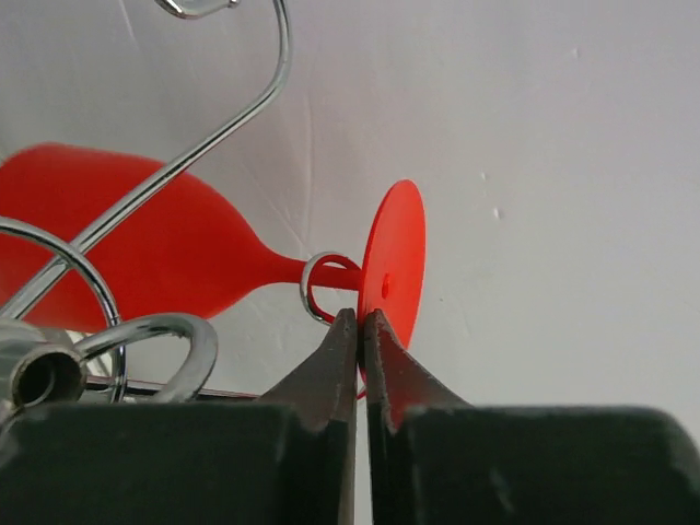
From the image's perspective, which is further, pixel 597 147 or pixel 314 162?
pixel 314 162

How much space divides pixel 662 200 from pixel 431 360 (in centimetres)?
16.4

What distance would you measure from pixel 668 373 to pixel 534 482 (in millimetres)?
268

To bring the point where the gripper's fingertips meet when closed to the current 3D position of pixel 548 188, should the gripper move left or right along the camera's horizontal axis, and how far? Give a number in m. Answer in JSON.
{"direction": "right", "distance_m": 0.095}

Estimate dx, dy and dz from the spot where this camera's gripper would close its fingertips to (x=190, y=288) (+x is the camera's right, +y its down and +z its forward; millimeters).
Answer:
(-61, -8, 23)

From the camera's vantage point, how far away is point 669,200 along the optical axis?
209 mm

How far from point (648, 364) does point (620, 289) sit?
0.048m

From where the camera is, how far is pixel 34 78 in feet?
1.157

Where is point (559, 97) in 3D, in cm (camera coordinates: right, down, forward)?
(9.5, -7.5, 21.1)

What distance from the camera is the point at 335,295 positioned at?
1.070 feet

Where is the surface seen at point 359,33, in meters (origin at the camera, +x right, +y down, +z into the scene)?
(0.005, -0.116, 0.238)

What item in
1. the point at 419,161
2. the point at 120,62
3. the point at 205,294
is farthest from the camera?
the point at 120,62

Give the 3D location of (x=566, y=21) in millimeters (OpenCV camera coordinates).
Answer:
(92, -103, 197)

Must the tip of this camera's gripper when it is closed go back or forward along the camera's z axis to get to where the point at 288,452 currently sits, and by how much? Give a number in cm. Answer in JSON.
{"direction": "back", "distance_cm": 11.3}

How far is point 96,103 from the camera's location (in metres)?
0.338

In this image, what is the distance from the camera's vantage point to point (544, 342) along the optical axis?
268mm

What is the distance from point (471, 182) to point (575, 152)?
5.2 cm

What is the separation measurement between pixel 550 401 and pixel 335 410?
25.3cm

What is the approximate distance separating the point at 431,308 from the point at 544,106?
0.133 m

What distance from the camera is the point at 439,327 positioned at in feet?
0.972

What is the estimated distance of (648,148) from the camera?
0.204m

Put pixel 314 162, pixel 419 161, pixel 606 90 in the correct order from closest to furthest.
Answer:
pixel 606 90
pixel 419 161
pixel 314 162

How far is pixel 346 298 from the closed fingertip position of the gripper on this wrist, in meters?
0.176

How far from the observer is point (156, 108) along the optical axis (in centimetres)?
31.7

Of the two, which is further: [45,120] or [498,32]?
[45,120]

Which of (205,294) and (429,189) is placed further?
(429,189)

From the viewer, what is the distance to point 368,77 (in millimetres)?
246
